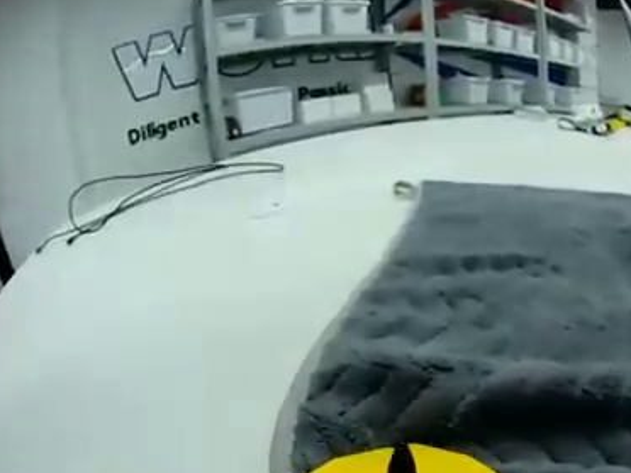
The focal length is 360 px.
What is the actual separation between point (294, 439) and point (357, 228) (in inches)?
9.01

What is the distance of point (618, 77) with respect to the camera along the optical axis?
3.22 meters

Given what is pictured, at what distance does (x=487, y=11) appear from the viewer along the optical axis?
9.408 ft

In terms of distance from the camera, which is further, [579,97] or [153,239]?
[579,97]

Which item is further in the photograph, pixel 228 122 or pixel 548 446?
pixel 228 122

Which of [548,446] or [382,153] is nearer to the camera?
[548,446]

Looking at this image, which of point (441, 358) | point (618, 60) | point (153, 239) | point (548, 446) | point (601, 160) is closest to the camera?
point (548, 446)

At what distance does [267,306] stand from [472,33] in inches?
122.72

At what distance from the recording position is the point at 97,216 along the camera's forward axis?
0.71 metres

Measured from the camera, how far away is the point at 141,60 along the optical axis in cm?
216.4

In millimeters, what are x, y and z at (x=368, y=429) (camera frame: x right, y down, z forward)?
(16, 66, 110)

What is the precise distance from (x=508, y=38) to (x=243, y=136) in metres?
2.45

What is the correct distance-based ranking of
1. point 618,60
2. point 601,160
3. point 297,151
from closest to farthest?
1. point 601,160
2. point 297,151
3. point 618,60

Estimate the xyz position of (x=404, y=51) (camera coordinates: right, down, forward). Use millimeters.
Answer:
(676, -1644, 2791)

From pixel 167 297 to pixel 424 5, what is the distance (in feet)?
8.82

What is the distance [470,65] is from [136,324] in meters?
3.81

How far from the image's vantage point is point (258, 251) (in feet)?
1.05

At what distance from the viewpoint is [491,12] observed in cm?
291.0

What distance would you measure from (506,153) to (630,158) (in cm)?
31.1

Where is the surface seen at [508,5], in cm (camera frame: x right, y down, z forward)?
(166.3, -237.4, 262.8)

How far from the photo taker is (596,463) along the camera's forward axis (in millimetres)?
68

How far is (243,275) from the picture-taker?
0.921 ft

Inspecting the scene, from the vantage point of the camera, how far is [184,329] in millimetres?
225
